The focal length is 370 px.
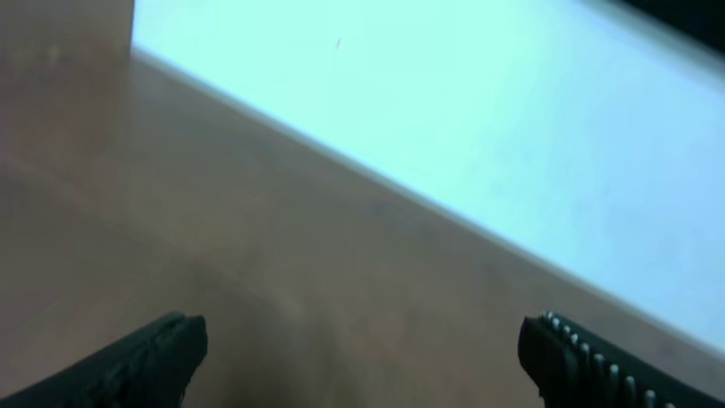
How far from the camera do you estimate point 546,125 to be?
55.6 centimetres

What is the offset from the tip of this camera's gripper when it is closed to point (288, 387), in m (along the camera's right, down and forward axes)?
(-0.063, 0.118, 0.209)

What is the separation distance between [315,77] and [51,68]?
373mm

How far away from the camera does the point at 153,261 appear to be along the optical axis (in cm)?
34.4

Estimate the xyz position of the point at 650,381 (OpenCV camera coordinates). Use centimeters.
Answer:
(4.9, 3.1, 6.3)

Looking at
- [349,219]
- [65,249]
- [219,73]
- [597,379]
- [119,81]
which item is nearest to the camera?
[597,379]

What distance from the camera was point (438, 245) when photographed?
572 millimetres

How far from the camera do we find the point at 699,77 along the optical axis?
0.493 metres

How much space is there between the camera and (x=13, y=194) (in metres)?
0.337

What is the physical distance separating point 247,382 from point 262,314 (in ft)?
0.220

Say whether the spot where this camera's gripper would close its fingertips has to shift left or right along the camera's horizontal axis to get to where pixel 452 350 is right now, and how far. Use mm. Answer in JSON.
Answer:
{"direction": "right", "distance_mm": 99}

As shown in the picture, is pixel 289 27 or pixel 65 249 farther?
pixel 289 27

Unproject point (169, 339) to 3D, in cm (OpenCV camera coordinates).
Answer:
(-4.6, 3.2, 8.6)

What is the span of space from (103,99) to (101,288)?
1.096 feet

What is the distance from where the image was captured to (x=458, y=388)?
37.5cm

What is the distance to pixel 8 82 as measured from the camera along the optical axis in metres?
0.457

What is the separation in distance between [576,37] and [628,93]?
0.111 meters

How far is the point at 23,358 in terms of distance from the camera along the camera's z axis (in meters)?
0.246

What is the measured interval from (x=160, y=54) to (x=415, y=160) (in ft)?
1.596

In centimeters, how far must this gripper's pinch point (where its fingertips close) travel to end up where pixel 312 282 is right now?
31.9

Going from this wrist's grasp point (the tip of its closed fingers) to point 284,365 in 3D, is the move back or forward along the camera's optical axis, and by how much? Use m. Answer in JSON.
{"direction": "forward", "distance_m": 0.223}

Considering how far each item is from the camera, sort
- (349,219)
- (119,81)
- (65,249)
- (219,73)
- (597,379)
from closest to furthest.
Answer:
(597,379)
(65,249)
(349,219)
(119,81)
(219,73)

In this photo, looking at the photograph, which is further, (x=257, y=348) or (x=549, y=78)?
(x=549, y=78)

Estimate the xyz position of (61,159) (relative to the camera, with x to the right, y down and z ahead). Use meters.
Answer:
(-0.330, -0.049, 0.395)

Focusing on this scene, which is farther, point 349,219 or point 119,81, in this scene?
point 119,81

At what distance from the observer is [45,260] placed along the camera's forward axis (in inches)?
11.93

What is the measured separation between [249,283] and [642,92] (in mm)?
577
